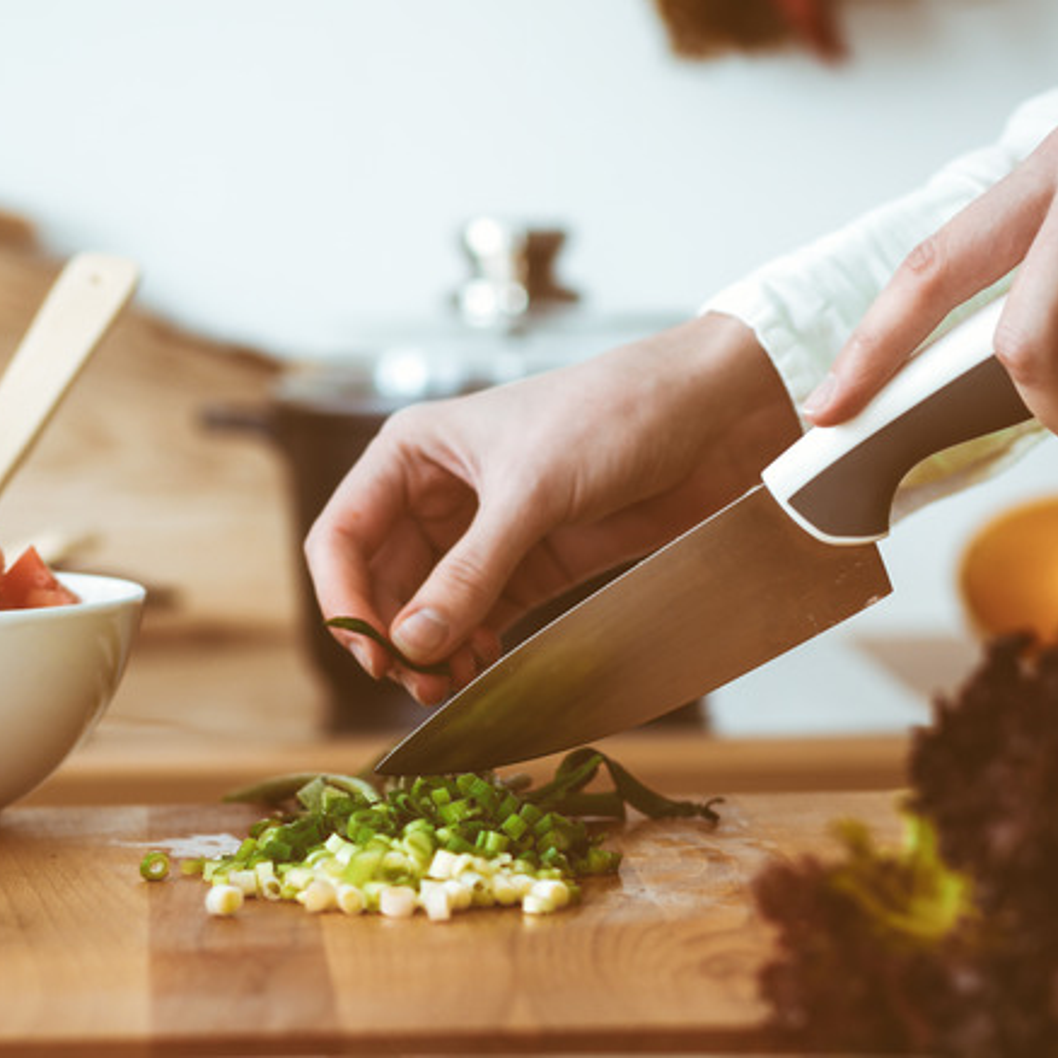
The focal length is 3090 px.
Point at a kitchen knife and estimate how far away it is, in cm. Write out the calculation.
Position in the image: (725, 578)
Edge pixels: (382, 771), (1006, 375)
Size in the image = sqrt((1006 - 382)^2 + (771 - 375)^2) = 739 px
Physical size: about 23.0 cm
Depth = focal length * physical size / size in the image = 3090 * 23.0 / 739 = 96.2 cm
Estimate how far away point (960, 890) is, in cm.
72.6
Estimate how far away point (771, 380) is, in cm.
109.5
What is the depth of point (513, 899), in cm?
87.8
